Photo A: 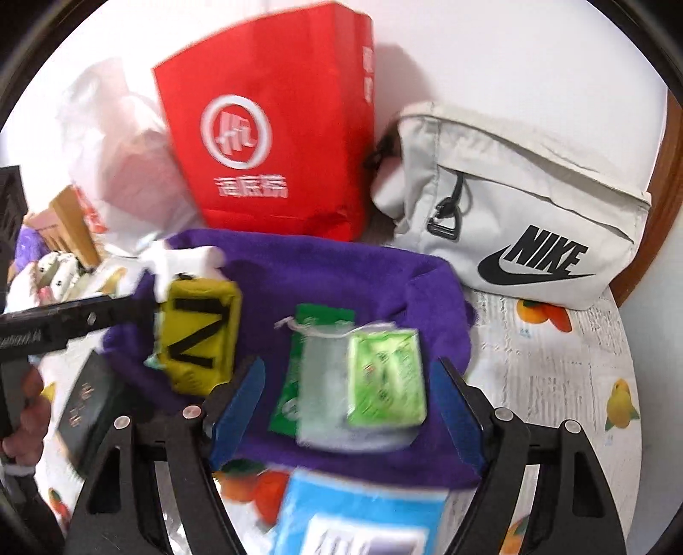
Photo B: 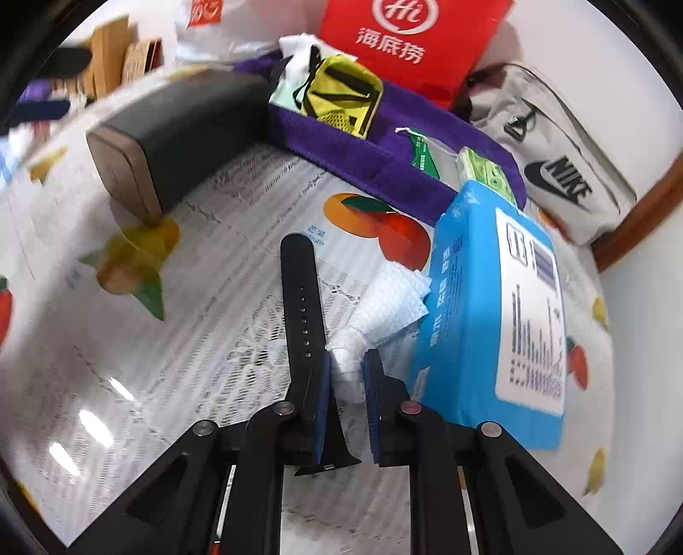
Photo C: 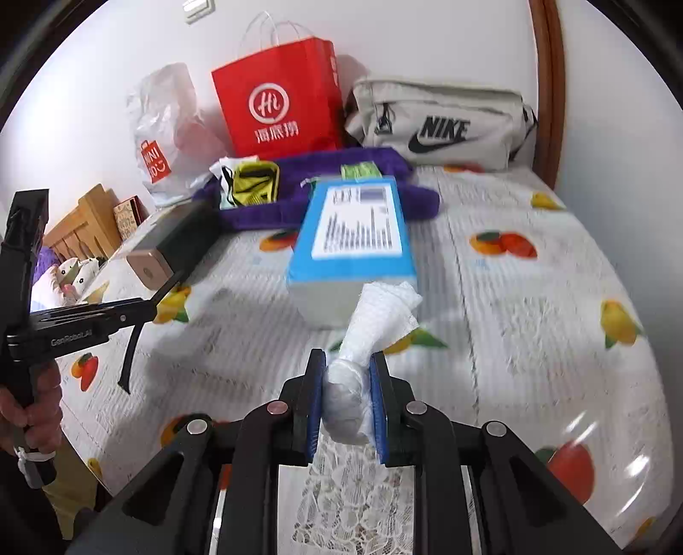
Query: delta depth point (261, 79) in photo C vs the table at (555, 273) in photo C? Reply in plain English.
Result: Along the depth axis, point (261, 79) in photo C lies beyond the table at (555, 273) in photo C by 14.3 centimetres.
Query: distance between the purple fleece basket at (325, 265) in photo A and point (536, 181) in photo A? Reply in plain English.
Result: A straight line from the purple fleece basket at (325, 265) in photo A to point (536, 181) in photo A would be 22.7 centimetres long.
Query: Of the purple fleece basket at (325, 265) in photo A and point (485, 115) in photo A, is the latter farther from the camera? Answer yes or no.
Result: No
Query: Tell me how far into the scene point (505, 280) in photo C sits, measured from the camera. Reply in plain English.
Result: As far as I can tell, point (505, 280) in photo C is 21.6 centimetres from the camera.
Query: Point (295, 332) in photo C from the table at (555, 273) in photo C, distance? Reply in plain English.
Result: From point (295, 332) in photo C to the table at (555, 273) in photo C it is 26.5 centimetres.
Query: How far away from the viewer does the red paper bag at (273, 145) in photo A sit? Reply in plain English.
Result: The camera's distance to the red paper bag at (273, 145) in photo A comes out to 21.6 centimetres.
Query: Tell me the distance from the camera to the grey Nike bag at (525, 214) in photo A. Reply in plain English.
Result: Along the camera's viewing axis, the grey Nike bag at (525, 214) in photo A is 18.7 centimetres out.
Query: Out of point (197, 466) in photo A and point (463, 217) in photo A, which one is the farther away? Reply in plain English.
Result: Checking point (197, 466) in photo A against point (463, 217) in photo A, the farther from the camera turns out to be point (463, 217) in photo A.
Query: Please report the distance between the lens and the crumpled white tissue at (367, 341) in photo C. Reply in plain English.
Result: The camera is separated from the crumpled white tissue at (367, 341) in photo C by 12.2 centimetres.
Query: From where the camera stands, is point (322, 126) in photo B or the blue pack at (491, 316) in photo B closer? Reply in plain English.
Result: Between the blue pack at (491, 316) in photo B and point (322, 126) in photo B, the nearer to the camera turns out to be the blue pack at (491, 316) in photo B.
